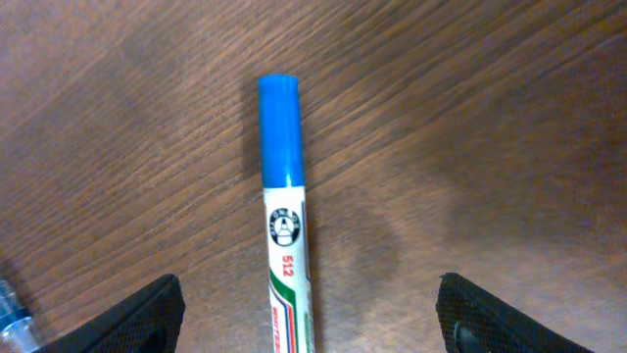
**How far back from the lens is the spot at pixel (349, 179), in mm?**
I'd say 120mm.

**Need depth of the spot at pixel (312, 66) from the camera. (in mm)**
The depth is 120mm.

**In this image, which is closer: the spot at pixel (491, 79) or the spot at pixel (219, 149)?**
That would be the spot at pixel (491, 79).

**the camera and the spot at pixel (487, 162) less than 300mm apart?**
yes

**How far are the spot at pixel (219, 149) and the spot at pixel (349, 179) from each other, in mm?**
approx 55mm

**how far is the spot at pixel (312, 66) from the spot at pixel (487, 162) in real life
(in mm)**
My estimate is 71mm.

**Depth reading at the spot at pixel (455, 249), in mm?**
Roughly 112mm from the viewpoint.

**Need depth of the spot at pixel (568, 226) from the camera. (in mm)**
That's 103mm.

